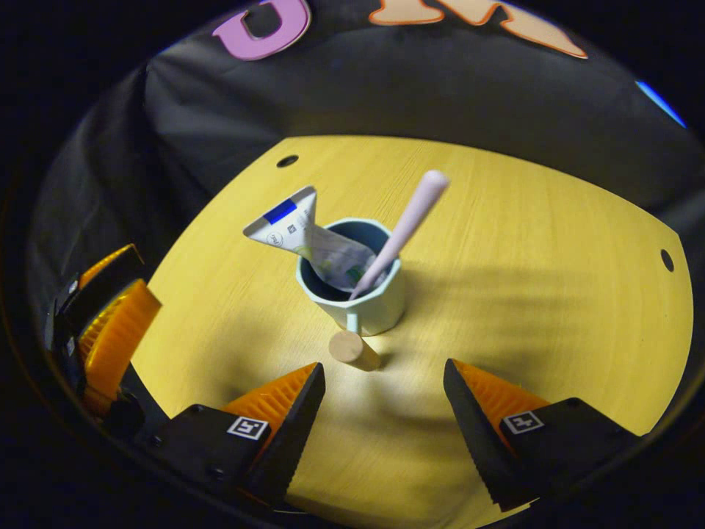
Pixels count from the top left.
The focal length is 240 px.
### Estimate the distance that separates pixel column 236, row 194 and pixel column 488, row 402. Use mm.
approx. 573 mm

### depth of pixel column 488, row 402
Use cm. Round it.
approx. 8 cm

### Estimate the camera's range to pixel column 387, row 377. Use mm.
approx. 206 mm

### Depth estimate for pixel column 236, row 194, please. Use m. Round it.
approx. 0.47 m

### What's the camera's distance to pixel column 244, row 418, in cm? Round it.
approx. 7 cm

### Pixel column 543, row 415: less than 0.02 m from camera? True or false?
false

